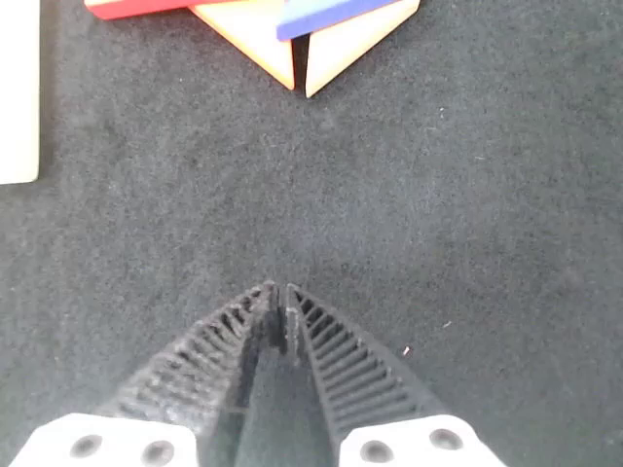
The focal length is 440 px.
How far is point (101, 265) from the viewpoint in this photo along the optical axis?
0.139 m

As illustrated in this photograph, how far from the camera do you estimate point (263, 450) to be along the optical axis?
0.133 m

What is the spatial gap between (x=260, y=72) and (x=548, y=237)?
106 millimetres

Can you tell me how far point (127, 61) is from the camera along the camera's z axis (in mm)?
146

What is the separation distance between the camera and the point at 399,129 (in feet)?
0.468

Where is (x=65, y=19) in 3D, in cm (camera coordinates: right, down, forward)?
(-8.0, -6.9, 14.8)

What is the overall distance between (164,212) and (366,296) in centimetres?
6.9

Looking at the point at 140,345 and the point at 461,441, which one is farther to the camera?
the point at 140,345

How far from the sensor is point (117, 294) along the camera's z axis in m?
0.138

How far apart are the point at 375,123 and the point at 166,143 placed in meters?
0.068

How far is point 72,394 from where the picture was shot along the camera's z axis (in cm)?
13.6

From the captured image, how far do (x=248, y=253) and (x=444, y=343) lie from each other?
6.7 centimetres

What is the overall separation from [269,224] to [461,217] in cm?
6.1

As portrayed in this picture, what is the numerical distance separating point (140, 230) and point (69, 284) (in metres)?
0.028

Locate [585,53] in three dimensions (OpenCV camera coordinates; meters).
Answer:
(0.090, -0.056, 0.142)

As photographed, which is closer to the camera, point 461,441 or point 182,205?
point 461,441

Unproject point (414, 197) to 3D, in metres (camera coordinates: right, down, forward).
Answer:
(0.035, -0.009, 0.141)

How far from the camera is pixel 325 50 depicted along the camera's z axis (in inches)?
5.62

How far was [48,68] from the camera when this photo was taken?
147 millimetres

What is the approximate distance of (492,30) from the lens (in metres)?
0.144
